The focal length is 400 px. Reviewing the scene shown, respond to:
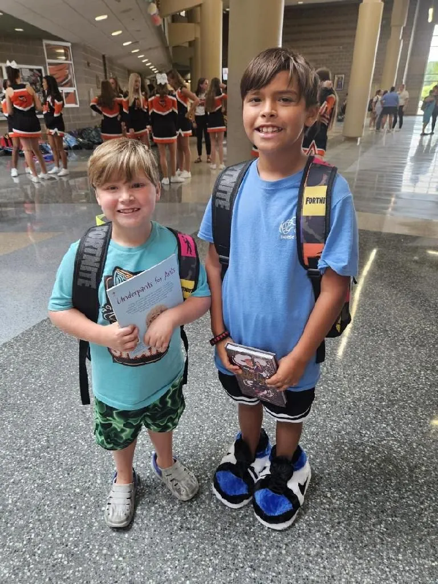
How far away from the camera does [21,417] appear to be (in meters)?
1.95

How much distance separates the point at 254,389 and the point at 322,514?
1.97ft

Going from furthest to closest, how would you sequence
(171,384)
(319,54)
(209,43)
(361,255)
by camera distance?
(319,54) → (209,43) → (361,255) → (171,384)

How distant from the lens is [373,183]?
726 centimetres

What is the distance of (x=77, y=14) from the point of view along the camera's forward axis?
1008 cm

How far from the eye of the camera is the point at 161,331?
44.5 inches

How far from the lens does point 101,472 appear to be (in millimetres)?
1661

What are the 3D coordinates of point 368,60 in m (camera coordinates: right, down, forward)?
(5.49, -8.53, 14.56)

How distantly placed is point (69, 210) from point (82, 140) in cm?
805

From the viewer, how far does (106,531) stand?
143 centimetres

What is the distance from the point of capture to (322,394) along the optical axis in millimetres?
2145

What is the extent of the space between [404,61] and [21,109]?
3078 centimetres

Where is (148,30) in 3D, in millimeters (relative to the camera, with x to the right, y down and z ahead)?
(-2567, -9531, 14422)

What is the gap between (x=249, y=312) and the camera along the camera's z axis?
4.12 ft

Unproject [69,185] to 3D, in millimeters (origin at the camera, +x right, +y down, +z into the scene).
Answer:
(-2731, -1958, 7246)

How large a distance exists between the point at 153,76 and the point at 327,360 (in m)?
36.5

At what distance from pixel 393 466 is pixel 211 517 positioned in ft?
2.68

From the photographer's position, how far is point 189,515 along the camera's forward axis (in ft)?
4.90

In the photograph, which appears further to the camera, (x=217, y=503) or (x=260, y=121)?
(x=217, y=503)

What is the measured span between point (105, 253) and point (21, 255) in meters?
3.25

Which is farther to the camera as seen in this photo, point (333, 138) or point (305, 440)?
point (333, 138)

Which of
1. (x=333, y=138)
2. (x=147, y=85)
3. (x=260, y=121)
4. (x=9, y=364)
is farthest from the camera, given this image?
(x=333, y=138)

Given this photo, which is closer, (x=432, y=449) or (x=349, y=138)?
(x=432, y=449)
